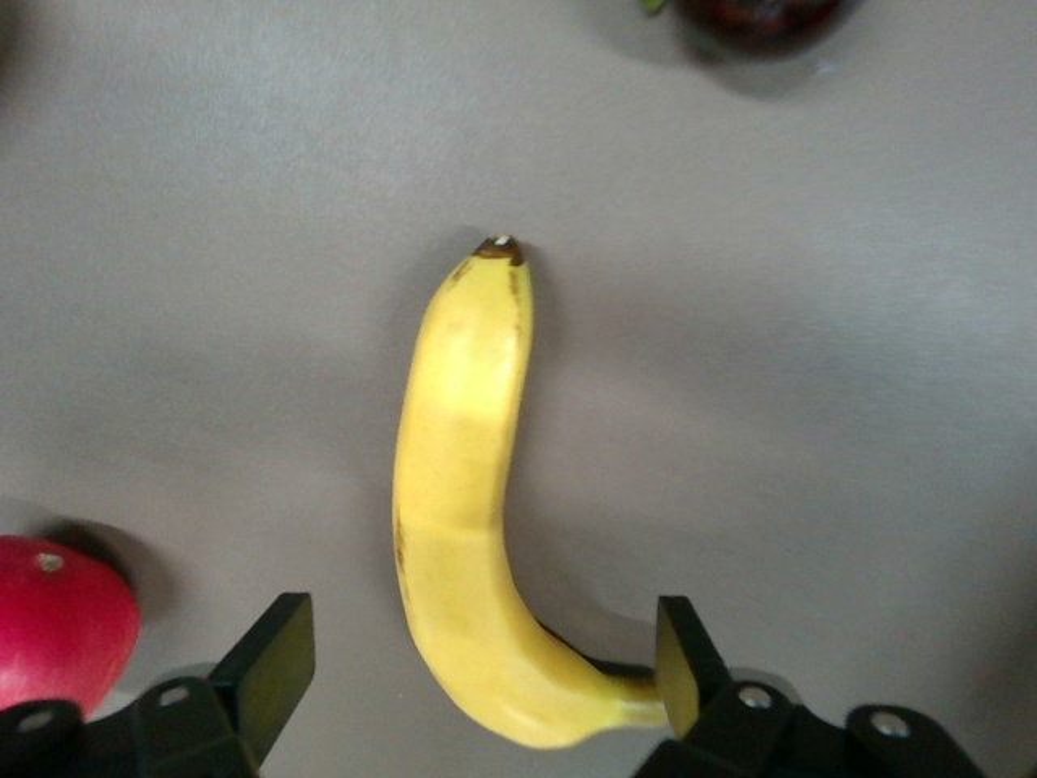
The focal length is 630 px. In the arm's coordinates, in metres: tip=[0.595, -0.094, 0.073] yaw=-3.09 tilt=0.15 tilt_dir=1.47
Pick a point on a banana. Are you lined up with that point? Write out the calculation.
Banana: at (472, 504)
Going straight down, the gripper lands at: (495, 553)
Error right in the picture ≈ -0.006 m
Error up in the picture ≈ 0.020 m
Picture right, in the arm's axes = (cos(yaw), sin(yaw)) = (cos(-3.09), sin(-3.09)) = (-0.999, -0.052)
Picture up, in the arm's axes = (-sin(yaw), cos(yaw)) = (0.052, -0.999)
Move = error right × picture right + error up × picture up = -0.006 × (-0.999, -0.052) + 0.020 × (0.052, -0.999) = (0.007, -0.020) m
New position = tip + move = (0.595, -0.094) + (0.007, -0.020) = (0.602, -0.114) m
Length of the move = √(0.007² + (-0.020)²) = 0.021 m
Lined up (within 0.02 m)? 0.021 ≥ 0.02, so no
